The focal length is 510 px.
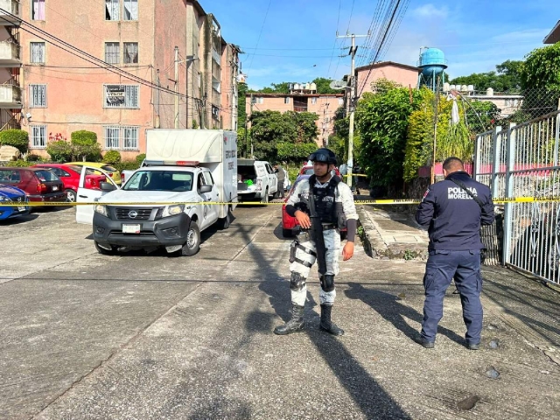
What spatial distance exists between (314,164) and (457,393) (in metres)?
2.38

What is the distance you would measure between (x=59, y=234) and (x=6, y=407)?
9881 mm

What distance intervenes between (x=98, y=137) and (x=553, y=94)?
29223 millimetres

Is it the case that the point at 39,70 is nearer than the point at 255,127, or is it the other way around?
the point at 39,70

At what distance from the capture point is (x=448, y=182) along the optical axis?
190 inches

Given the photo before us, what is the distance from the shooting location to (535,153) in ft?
24.6

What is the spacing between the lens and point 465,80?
7688 centimetres

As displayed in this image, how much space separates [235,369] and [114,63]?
3430 centimetres

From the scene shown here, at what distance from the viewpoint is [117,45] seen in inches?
1367

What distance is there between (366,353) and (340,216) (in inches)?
51.9

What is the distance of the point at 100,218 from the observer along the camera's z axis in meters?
9.46

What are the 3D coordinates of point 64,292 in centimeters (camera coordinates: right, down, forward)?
(-280, 107, 664)

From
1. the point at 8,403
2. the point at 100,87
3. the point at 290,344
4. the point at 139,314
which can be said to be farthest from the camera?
the point at 100,87

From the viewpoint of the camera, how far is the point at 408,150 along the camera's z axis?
1492 centimetres

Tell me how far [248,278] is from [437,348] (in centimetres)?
362

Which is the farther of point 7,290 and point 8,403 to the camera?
point 7,290

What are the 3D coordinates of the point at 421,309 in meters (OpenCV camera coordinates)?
(1.67, 1.18, 6.05)

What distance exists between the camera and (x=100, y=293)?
663 centimetres

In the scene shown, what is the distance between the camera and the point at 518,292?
6785 millimetres

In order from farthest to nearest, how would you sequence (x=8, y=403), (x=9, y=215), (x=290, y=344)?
(x=9, y=215) → (x=290, y=344) → (x=8, y=403)

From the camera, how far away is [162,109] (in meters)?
37.2

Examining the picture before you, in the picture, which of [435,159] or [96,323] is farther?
[435,159]

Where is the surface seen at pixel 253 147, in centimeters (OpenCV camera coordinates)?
(-307, -720, 5888)
